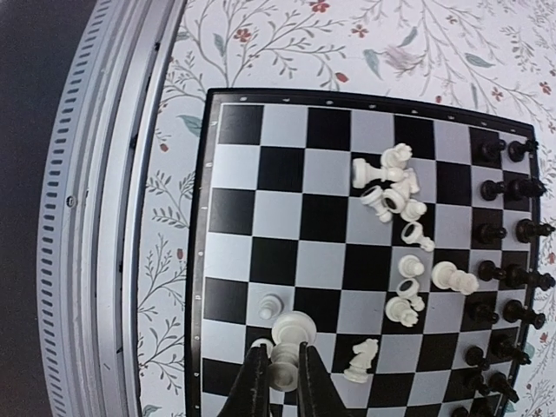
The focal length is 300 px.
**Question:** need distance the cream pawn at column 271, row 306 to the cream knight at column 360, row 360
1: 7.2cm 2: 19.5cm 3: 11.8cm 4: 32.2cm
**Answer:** 1

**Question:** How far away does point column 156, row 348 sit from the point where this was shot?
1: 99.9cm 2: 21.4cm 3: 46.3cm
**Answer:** 2

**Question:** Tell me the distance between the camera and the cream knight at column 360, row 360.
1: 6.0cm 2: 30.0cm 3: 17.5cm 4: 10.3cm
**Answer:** 3

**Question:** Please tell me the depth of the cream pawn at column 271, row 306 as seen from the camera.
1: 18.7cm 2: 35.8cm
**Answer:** 1

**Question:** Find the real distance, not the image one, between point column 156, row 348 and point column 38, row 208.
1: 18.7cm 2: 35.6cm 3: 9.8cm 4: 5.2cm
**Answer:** 1

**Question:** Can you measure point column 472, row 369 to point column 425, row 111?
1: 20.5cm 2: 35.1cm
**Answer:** 1

